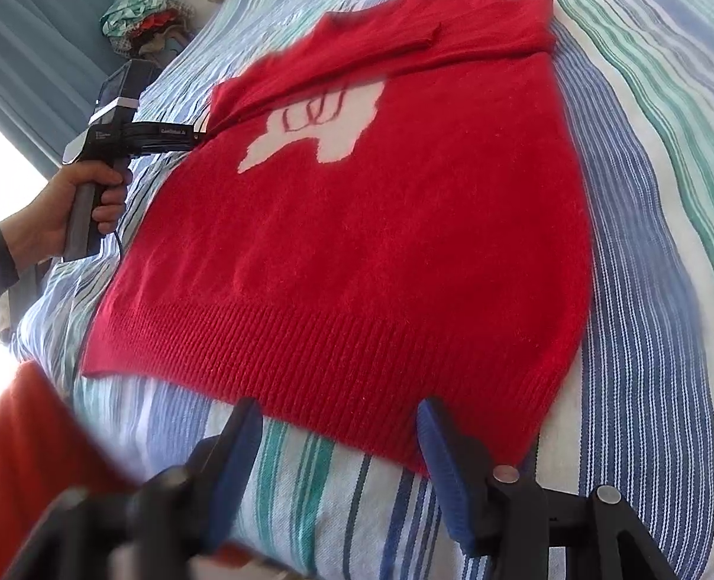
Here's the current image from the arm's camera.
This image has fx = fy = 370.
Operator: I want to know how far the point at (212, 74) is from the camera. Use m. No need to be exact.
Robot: Approximately 0.54 metres.
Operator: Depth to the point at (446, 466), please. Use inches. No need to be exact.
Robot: 3 inches, roughly.
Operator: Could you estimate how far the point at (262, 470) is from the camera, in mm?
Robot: It's roughly 133 millimetres from the lens.
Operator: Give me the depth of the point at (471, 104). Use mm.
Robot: That's 193 millimetres.
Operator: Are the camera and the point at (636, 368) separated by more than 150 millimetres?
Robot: no
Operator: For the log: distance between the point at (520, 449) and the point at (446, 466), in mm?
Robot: Around 35 millimetres.
